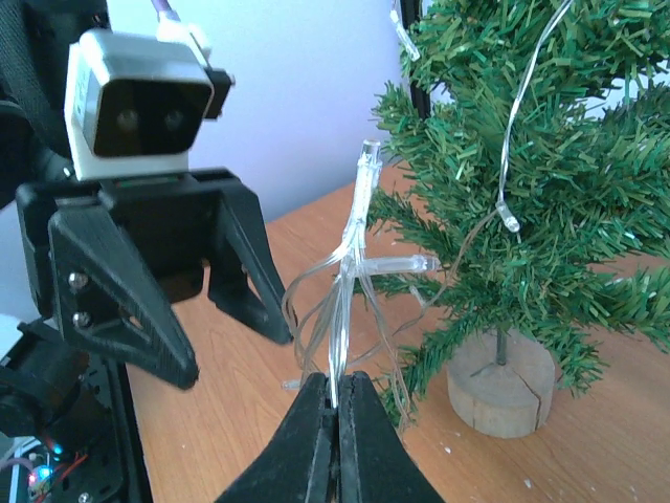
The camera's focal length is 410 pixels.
- camera depth of pixel (321, 246) (metres): 0.669
- point-to-point distance pixel (124, 406)–pixel (164, 97) (metres): 0.465
- pixel (161, 238)/pixel (124, 406) farther from lens: pixel (124, 406)
- pixel (153, 176) ↔ pixel (321, 246) distance (metres): 0.481
